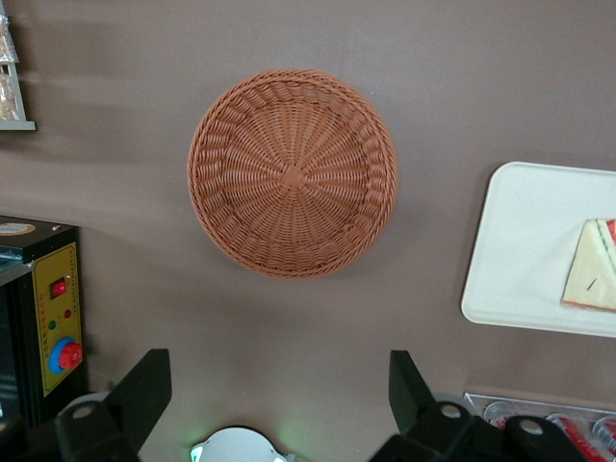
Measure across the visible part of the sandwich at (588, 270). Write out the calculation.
Real size ≈ 13.2 cm
Edges: (588, 219), (588, 307)
Size in pixels = 307 − 219 = 88 px
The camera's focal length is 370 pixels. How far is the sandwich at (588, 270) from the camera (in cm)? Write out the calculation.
Depth = focal length × real size ÷ size in pixels = 370 × 13.2 ÷ 88 = 55.5 cm
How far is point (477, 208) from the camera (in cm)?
57.2
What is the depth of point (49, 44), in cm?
53.6
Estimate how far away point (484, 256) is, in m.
0.591
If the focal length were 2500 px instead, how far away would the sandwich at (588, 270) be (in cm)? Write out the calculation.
Depth = focal length × real size ÷ size in pixels = 2500 × 13.2 ÷ 88 = 375.0 cm
